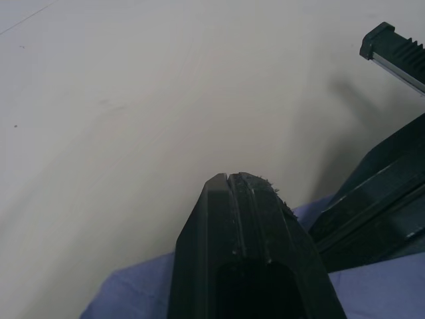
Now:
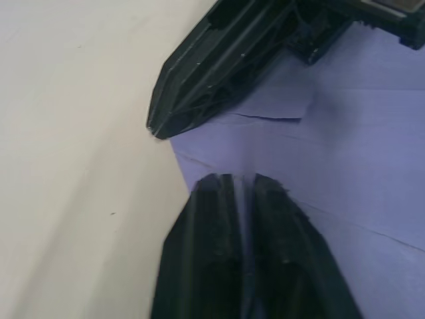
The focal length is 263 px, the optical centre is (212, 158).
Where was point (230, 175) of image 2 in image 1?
on the gripper
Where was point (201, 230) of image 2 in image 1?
on the gripper
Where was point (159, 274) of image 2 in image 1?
on the gripper
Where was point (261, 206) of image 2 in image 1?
on the gripper
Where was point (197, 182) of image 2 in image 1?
on the gripper
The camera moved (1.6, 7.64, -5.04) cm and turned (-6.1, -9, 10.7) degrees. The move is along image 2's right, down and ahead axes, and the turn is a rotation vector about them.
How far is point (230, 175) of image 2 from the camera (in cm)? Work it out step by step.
In image 1: it moves with the camera, so can't triangulate
Estimated depth ~ 8.5 cm
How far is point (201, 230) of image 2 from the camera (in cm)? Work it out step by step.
In image 1: it moves with the camera, so can't triangulate
Estimated depth ~ 6.3 cm
